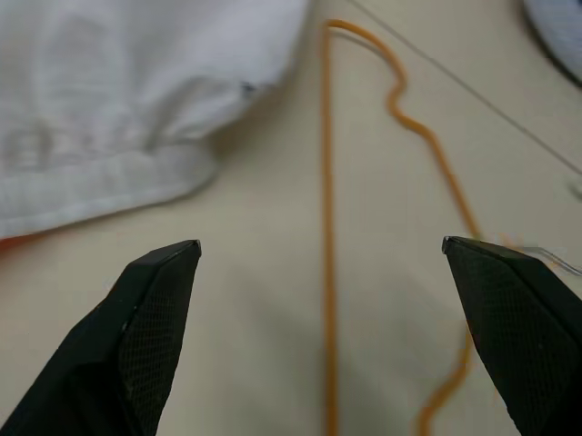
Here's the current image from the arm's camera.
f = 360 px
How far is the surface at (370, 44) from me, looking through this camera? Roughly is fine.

22 centimetres.

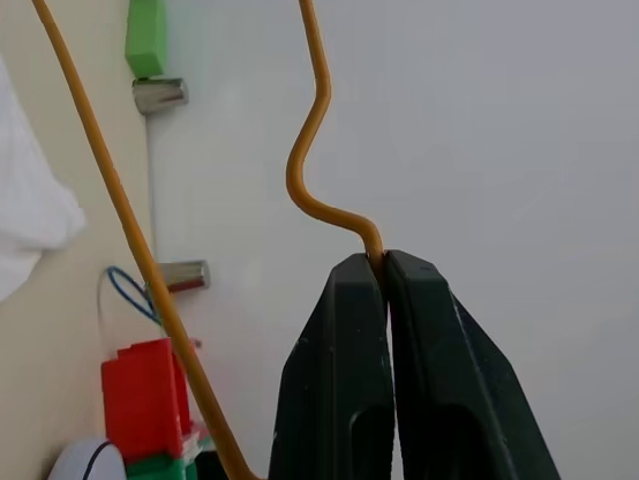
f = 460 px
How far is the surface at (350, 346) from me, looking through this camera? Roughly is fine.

7 centimetres.

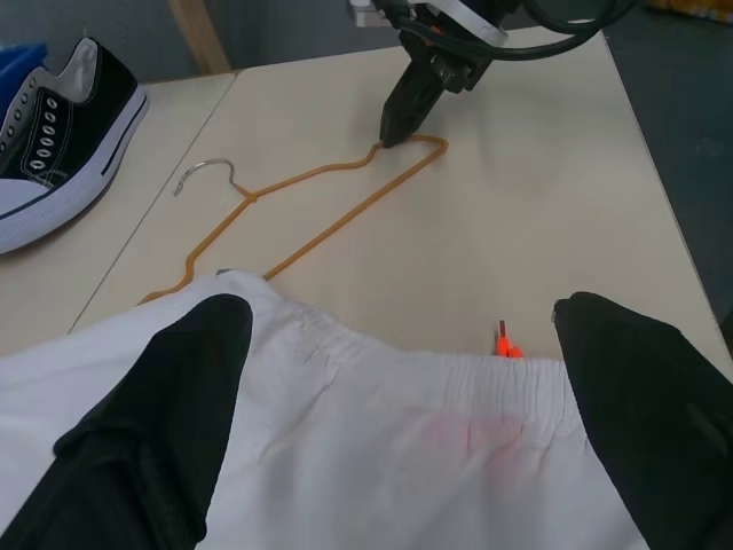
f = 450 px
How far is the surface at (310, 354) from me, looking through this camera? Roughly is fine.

22 centimetres.

